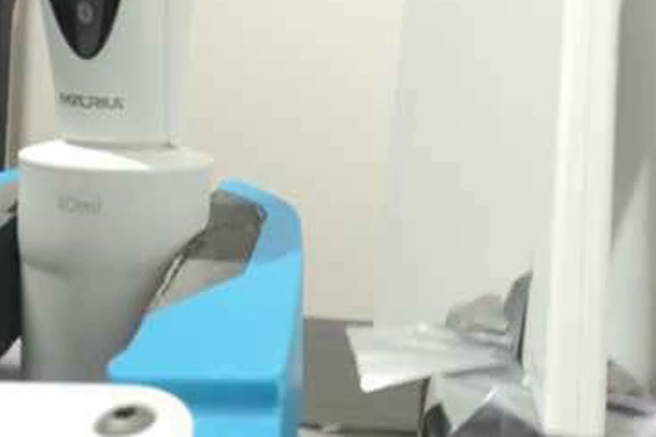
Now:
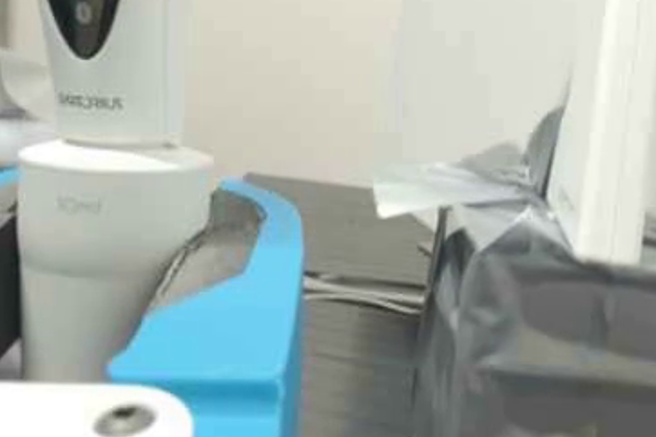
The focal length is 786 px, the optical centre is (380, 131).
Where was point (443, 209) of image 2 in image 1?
[423, 380]
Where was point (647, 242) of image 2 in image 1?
[616, 409]
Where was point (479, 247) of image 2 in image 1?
[453, 427]
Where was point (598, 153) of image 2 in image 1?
[558, 329]
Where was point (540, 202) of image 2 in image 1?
[516, 366]
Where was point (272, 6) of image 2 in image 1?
[272, 132]
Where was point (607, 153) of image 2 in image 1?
[567, 329]
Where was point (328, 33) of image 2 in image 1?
[327, 156]
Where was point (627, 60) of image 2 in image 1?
[578, 240]
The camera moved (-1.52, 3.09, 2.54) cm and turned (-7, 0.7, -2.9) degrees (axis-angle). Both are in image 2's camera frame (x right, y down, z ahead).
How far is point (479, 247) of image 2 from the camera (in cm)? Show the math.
Match in image 1: (453, 427)
Lens distortion: small
With the camera's turn undone = (453, 427) rotated by (7, -0.7, 2.9) degrees = (429, 324)
Parallax in y = 324 - 247 = 77 px
Pixels from centre = 324 - 131 = 193 px
Depth = (focal length * move down - pixels from centre * move ahead) / parallax = (786 * 3.09 - 193 * 2.54) / 77 = (2428.74 - 490.22) / 77 = 1938.52 / 77 = 25.2 cm
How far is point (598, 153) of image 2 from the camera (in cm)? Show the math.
Match in image 1: (558, 329)
Lens distortion: small
With the camera's turn undone = (558, 329) rotated by (7, -0.7, 2.9) degrees = (536, 237)
Parallax in y = 237 - 153 = 84 px
Pixels from centre = 237 - 131 = 106 px
Depth = (focal length * move down - pixels from centre * move ahead) / parallax = (786 * 3.09 - 106 * 2.54) / 84 = (2428.74 - 269.24) / 84 = 2159.5 / 84 = 25.7 cm
